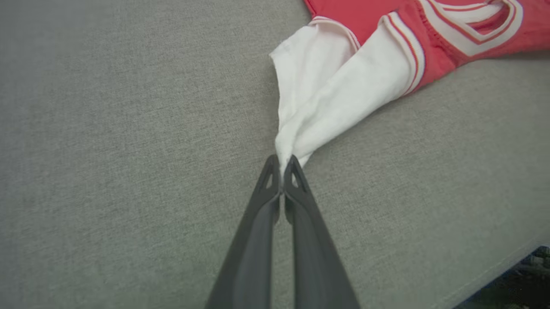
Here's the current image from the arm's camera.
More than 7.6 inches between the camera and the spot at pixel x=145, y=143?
no

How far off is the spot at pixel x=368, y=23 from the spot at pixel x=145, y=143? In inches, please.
8.3 inches

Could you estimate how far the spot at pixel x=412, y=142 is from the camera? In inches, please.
6.2 inches

